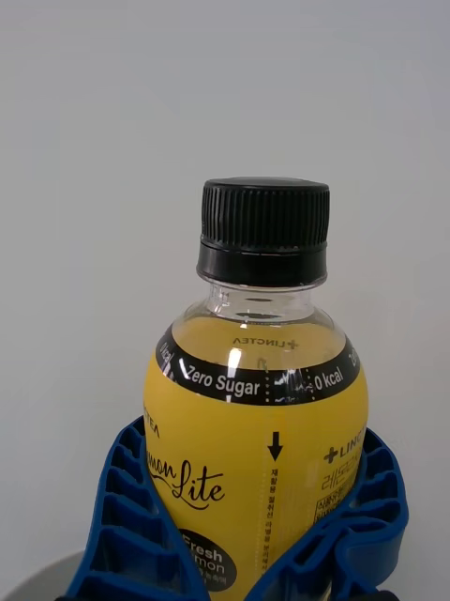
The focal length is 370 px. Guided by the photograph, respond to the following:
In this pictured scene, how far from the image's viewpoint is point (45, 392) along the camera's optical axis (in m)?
0.343

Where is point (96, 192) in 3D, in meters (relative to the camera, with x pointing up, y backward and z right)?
(0.093, -0.312, -0.109)

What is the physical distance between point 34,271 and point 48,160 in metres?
0.098

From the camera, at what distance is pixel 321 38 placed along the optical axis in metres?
0.279

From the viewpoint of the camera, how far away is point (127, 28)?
0.990ft

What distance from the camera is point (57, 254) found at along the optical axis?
0.322 meters

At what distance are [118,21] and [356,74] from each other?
199mm

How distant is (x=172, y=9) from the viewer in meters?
0.296

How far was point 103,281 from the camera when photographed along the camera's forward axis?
1.047 ft

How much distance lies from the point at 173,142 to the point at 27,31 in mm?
163

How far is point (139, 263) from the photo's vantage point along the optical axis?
31.3 centimetres

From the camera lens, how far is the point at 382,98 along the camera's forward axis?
10.76 inches

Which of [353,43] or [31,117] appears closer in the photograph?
[353,43]

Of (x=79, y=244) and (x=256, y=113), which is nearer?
(x=256, y=113)

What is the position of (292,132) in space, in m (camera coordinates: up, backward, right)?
(0.131, -0.285, 0.053)

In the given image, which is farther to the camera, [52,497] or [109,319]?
[52,497]

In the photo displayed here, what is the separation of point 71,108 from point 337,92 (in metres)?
0.219
